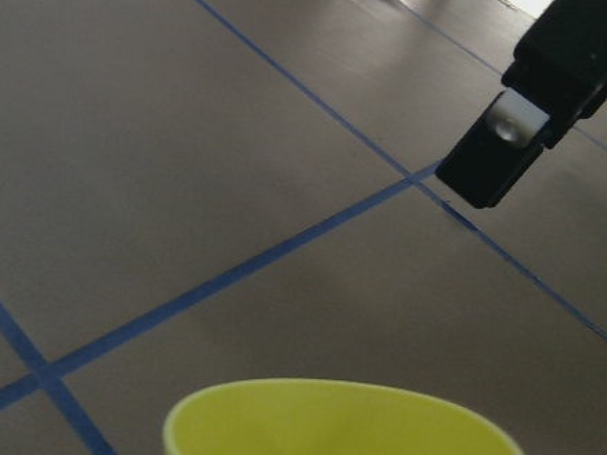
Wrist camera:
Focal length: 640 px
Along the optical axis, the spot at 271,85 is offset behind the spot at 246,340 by 24.6 cm.
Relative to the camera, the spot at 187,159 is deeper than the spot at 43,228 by 10.9 cm.
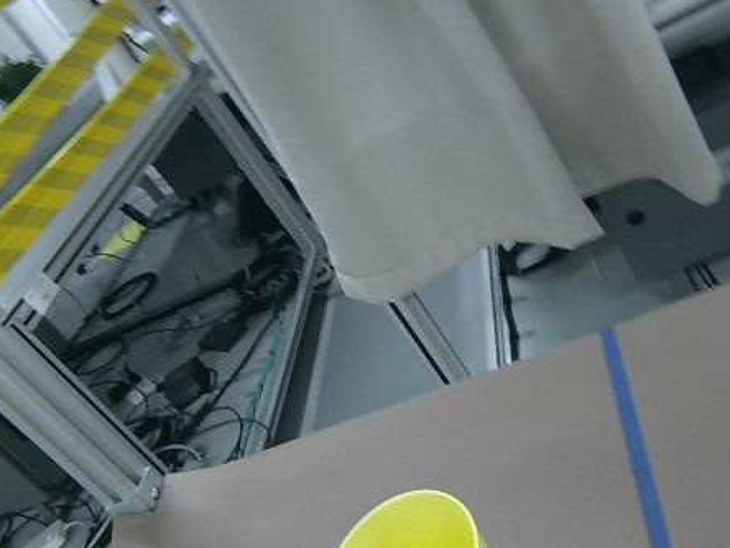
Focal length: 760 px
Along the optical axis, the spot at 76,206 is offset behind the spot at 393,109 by 62.6 cm.
